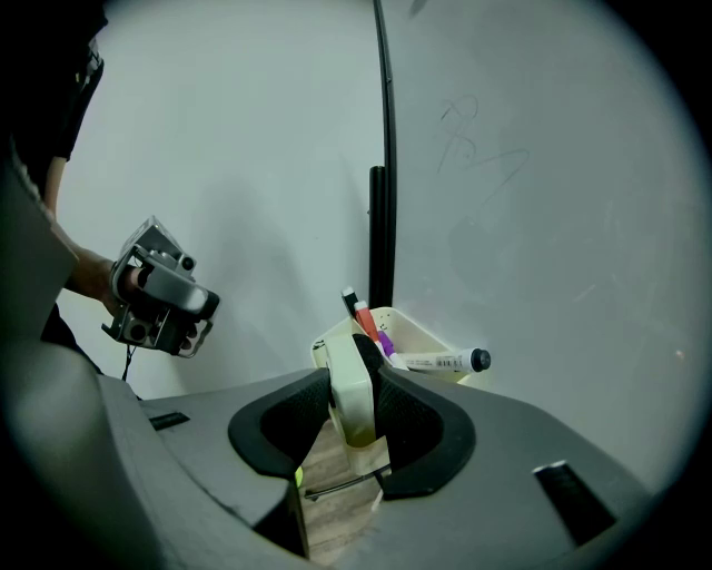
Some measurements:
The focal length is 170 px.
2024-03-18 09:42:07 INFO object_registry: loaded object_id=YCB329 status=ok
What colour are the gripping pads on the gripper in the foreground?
Black
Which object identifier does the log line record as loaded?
The log line records the object identifier YCB329.
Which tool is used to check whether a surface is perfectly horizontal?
A spirit level
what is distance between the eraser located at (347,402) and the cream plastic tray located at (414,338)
97 mm
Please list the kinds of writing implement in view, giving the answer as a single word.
Markers
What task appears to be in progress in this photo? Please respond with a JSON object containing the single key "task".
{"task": "handling a cream and black block at a cream container beside a whiteboard"}
